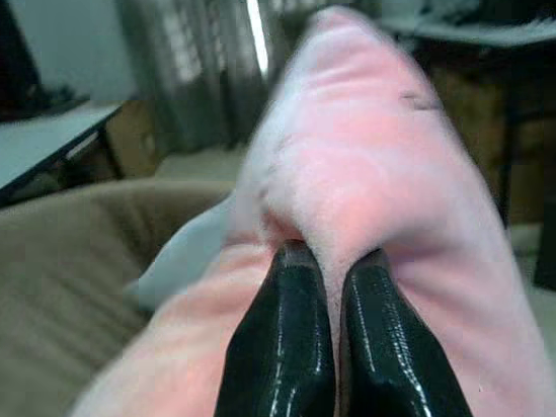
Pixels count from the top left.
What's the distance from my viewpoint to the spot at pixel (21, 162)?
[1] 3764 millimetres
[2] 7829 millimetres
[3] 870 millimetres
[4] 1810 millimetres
[3] 870 millimetres

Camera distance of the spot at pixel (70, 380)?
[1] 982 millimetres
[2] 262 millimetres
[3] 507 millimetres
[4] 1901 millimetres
[3] 507 millimetres

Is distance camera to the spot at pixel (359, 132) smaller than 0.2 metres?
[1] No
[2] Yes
[2] Yes

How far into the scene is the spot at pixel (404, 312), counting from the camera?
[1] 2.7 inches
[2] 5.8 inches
[1] 2.7 inches

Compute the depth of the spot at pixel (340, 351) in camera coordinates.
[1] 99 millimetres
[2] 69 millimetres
[2] 69 millimetres

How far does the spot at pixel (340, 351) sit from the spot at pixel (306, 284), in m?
0.013 metres.

